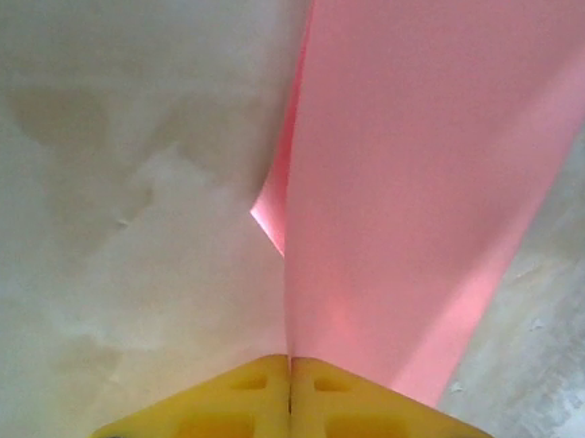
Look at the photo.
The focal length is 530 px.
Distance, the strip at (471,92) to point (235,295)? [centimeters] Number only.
5.8

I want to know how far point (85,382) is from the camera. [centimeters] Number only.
7.7

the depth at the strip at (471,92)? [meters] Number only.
0.100

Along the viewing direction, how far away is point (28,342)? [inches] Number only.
2.6

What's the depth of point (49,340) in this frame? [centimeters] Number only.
6.9

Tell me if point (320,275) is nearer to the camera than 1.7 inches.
No.

